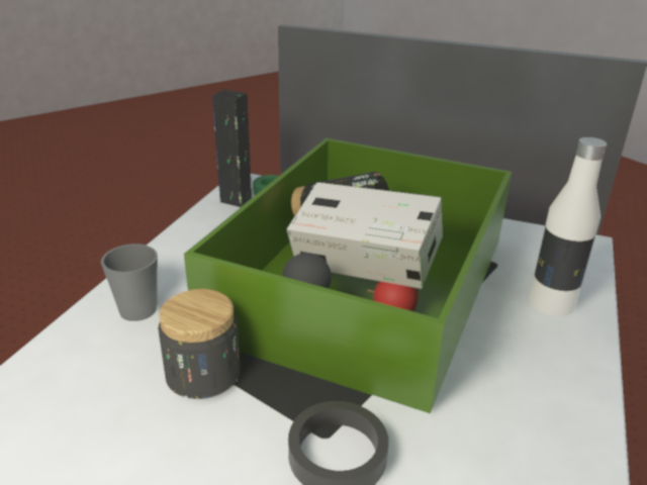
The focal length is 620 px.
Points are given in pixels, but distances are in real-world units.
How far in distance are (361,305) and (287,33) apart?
81.3cm

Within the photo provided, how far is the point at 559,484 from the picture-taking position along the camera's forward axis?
585 millimetres

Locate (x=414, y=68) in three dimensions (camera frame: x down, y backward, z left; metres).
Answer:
(-0.341, -1.208, -0.179)

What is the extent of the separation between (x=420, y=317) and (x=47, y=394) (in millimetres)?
411

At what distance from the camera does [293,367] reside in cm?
71.1

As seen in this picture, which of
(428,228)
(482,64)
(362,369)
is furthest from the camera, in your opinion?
(482,64)

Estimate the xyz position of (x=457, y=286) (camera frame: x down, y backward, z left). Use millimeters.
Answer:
(46, -653, -141)

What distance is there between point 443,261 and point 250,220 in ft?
0.974

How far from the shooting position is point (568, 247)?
759 mm

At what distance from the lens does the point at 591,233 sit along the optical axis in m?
0.753

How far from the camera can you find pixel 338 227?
2.477 feet

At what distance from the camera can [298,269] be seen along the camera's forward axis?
68.9 centimetres

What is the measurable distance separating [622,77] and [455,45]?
0.298 metres

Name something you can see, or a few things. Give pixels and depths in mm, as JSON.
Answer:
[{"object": "jar", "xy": [199, 344], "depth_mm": 628}, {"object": "bottle", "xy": [569, 234], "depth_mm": 751}, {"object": "box", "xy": [370, 232], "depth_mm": 739}]

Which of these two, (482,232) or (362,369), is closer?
(362,369)

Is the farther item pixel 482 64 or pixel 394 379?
pixel 482 64

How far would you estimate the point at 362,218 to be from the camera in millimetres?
760

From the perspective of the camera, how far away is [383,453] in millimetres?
582
